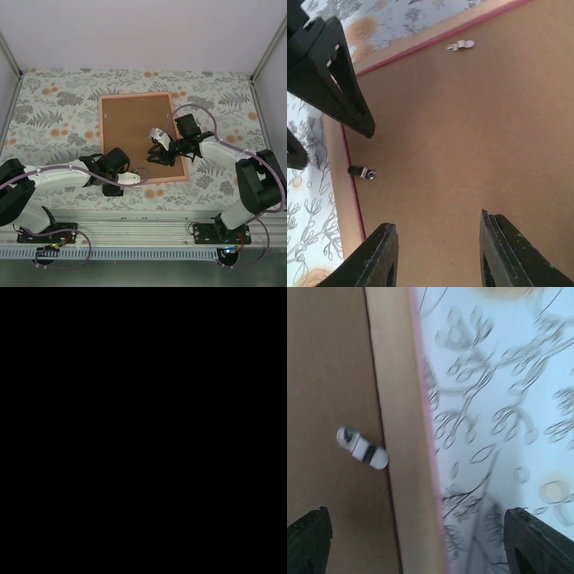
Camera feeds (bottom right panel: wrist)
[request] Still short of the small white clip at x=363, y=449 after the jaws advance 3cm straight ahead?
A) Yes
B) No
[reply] B
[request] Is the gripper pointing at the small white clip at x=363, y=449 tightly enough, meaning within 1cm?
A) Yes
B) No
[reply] B
